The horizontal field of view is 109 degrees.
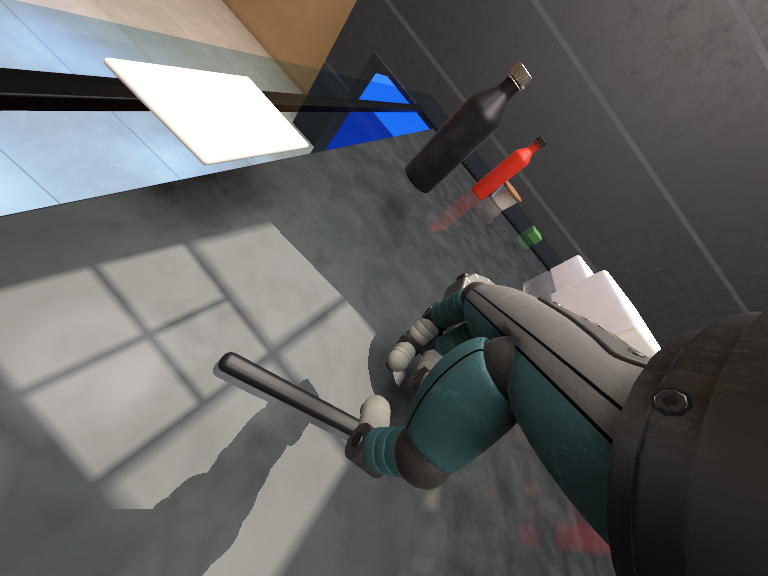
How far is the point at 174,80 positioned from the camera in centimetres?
21.4

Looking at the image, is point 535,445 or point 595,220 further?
point 595,220

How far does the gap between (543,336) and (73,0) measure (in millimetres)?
2301

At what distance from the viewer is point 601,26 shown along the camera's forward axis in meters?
1.226

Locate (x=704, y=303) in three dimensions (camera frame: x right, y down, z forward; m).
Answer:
(1.870, 0.090, 1.607)

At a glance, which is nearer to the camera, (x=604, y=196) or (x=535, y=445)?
(x=535, y=445)

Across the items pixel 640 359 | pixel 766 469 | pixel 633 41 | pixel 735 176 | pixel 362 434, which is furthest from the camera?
pixel 735 176

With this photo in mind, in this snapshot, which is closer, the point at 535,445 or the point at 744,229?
the point at 535,445

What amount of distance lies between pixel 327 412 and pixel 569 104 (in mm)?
1859

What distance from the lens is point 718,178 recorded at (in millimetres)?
1331

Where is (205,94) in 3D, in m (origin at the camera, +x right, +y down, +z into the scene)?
(-0.149, -0.161, 0.229)

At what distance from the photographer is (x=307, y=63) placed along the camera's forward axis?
85.34 inches

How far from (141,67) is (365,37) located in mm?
1856

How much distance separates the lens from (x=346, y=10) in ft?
6.264

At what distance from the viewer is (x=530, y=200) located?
1667mm

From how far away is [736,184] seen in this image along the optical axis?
1.319 meters

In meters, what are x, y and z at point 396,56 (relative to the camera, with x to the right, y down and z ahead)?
(0.070, -1.305, 1.552)

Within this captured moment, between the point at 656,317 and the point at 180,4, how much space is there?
3645 mm

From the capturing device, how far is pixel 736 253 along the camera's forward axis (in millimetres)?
1444

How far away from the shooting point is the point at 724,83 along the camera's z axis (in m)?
1.181

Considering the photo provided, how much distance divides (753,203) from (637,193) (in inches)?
18.26

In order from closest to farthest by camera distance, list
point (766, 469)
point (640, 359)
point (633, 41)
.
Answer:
point (766, 469) → point (640, 359) → point (633, 41)

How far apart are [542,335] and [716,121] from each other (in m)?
2.025
